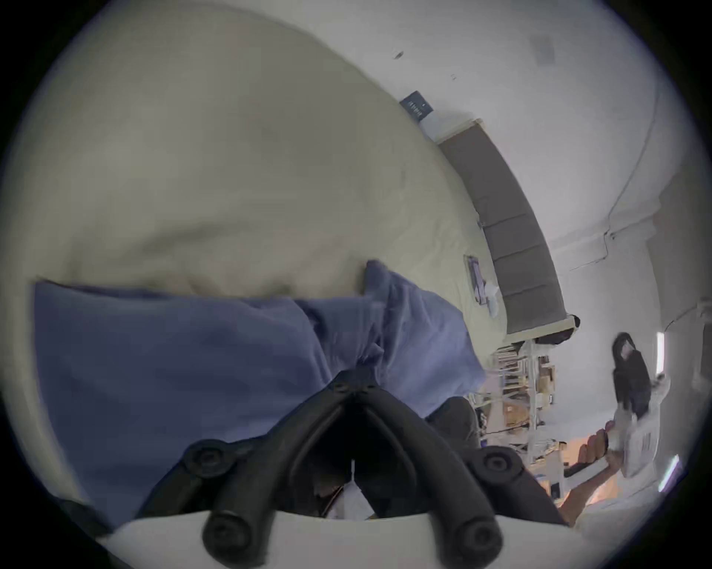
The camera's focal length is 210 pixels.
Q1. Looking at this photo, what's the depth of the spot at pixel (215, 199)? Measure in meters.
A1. 0.12 m

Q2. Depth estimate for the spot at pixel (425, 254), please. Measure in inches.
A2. 14 in

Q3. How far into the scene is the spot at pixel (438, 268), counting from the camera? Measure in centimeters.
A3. 38 cm

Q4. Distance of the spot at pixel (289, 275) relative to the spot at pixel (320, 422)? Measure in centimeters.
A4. 11 cm

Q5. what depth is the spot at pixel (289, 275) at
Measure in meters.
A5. 0.16 m

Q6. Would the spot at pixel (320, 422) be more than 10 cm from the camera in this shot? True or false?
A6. false

